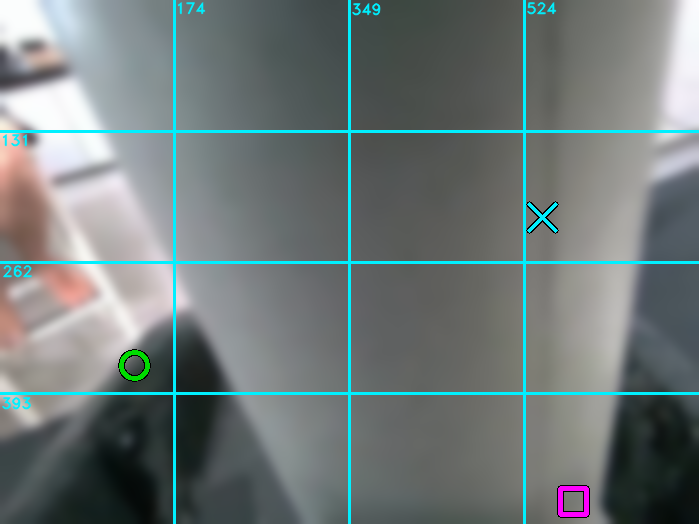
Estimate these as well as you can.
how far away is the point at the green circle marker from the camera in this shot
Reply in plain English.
Relative to the camera, the point at the green circle marker sits at a depth of 68 millimeters.
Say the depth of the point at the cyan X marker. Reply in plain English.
In this image, the depth of the point at the cyan X marker is roughly 50 millimeters.
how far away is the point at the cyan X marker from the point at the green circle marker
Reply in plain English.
The distance of the point at the green circle marker from the point at the cyan X marker is about 62 millimeters.
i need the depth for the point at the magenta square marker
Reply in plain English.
The distance from the camera to the point at the magenta square marker comes out to 68 millimeters.
